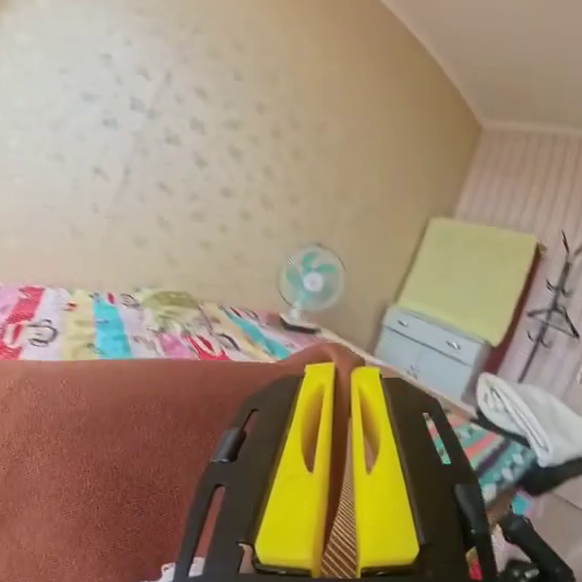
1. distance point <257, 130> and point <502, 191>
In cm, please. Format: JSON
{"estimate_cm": 257.8}
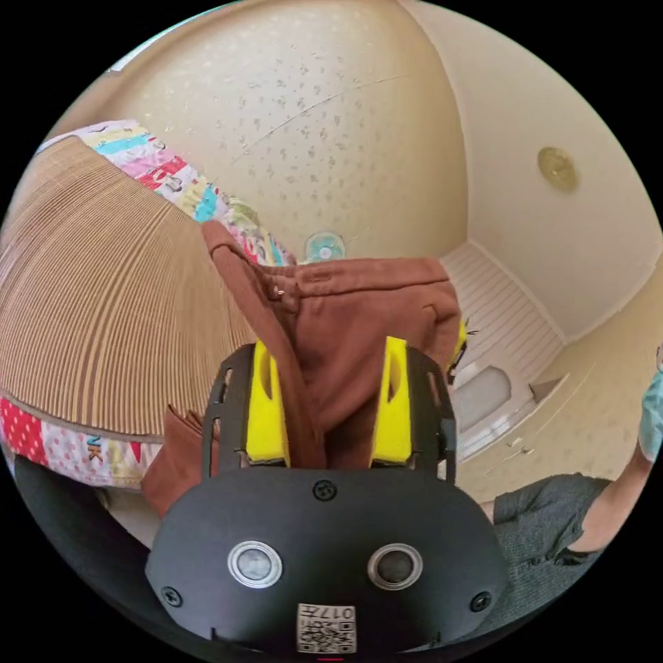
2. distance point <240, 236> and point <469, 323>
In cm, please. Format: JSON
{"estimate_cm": 318.8}
